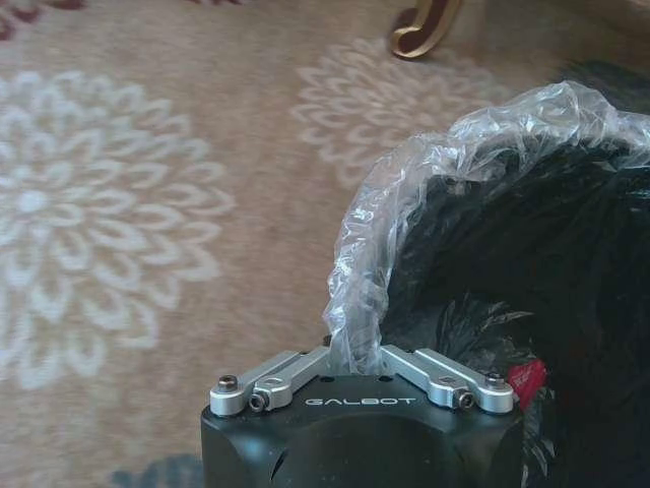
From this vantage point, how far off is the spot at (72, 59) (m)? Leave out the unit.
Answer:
0.591
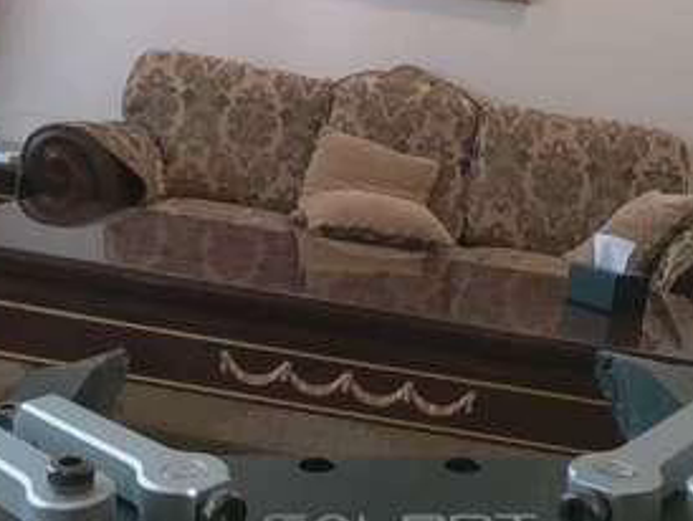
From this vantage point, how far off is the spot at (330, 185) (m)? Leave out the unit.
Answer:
3.463
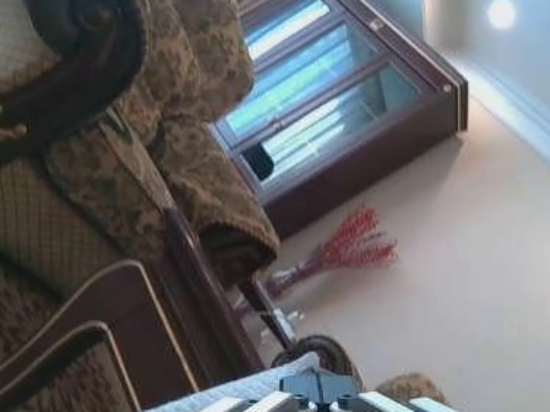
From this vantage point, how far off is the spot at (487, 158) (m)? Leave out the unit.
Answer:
3.502
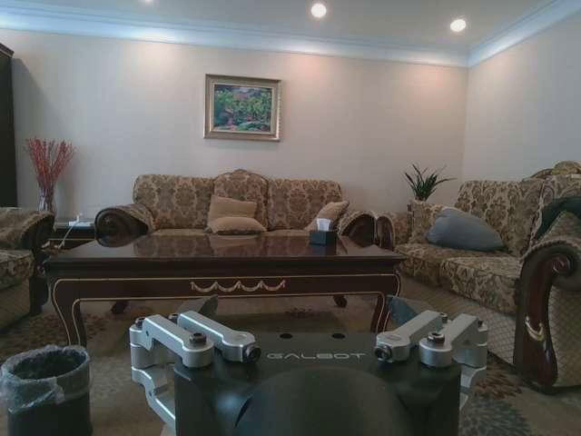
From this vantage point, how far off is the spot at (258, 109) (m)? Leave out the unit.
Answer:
3.809
